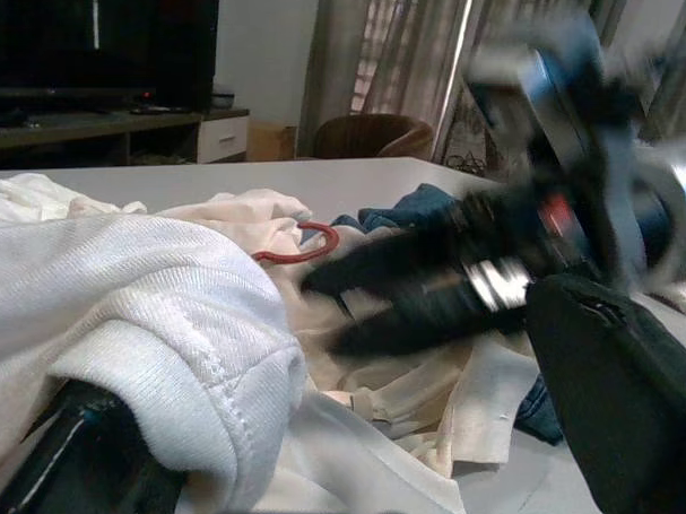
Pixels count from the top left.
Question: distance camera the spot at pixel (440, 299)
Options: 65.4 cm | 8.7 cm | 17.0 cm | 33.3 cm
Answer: 17.0 cm

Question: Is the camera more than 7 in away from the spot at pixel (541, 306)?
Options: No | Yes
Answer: No

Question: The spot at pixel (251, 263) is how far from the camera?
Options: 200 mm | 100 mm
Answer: 100 mm

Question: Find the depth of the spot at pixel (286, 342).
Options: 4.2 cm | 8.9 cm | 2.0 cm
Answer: 8.9 cm

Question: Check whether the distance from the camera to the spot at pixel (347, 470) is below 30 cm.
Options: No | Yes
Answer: Yes

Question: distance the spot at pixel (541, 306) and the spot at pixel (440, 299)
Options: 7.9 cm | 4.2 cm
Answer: 7.9 cm

